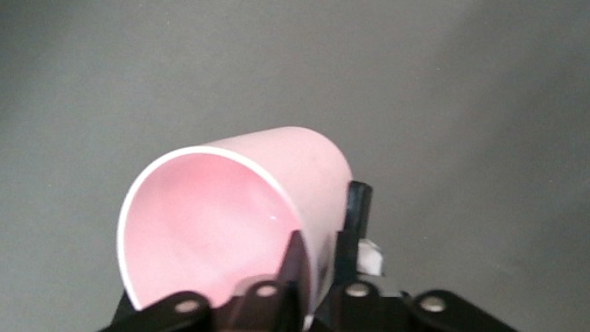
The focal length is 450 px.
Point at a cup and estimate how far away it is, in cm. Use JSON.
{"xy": [227, 221], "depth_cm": 20.8}
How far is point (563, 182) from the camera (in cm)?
57.2
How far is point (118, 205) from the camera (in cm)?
62.3
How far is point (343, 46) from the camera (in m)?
0.545
